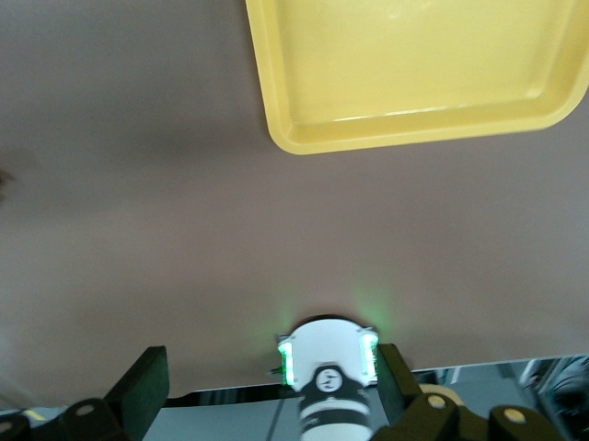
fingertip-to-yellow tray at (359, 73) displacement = 0.079 meters to the right, then 0.190 meters up, then 0.233 meters forward
